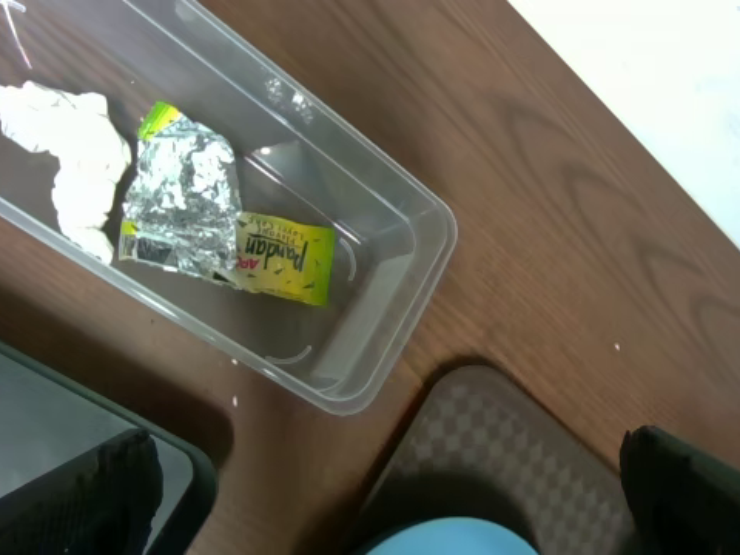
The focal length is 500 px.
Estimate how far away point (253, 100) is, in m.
0.282
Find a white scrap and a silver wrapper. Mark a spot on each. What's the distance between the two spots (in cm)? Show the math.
White scrap: pixel (53, 121), depth ≈ 26.7 cm
Silver wrapper: pixel (184, 195), depth ≈ 29.0 cm
Gap across the image ≈ 7.1 cm
Depth gap = 29.0 − 26.7 = 2.3 cm
Distance = √(gap across the image² + depth gap²) = √(7.1² + 2.3²) = 7.5 cm
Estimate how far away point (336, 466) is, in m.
0.335
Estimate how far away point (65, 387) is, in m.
0.276
